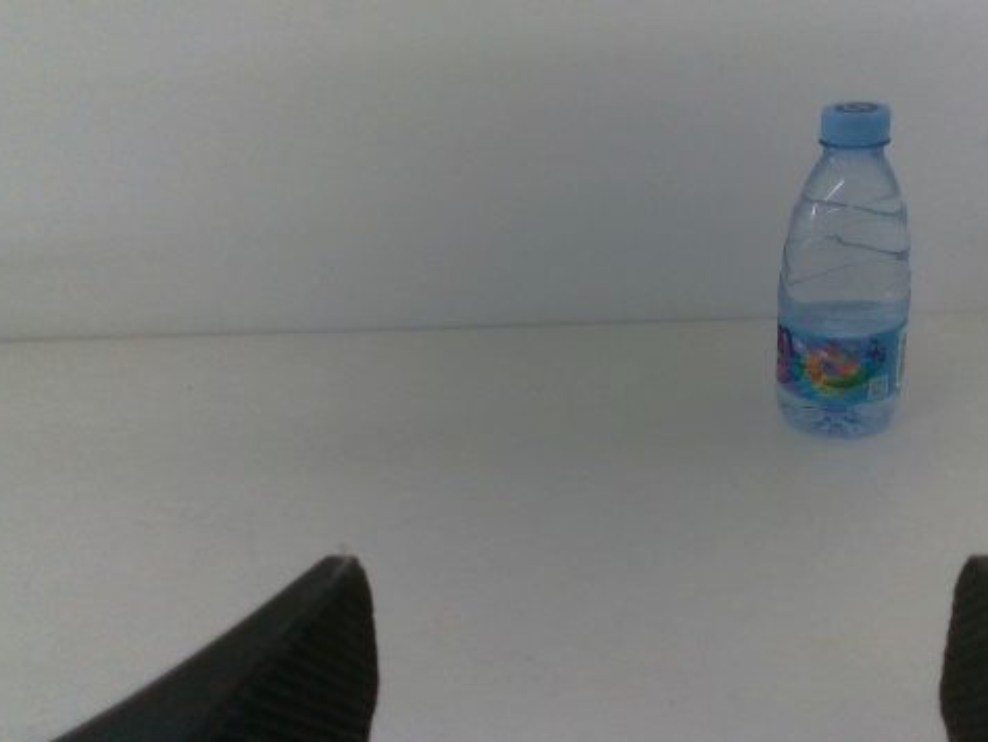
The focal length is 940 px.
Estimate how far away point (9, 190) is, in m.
0.64
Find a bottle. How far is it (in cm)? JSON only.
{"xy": [845, 288], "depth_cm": 45.7}
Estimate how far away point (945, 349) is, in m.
0.59
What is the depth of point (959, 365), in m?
0.57
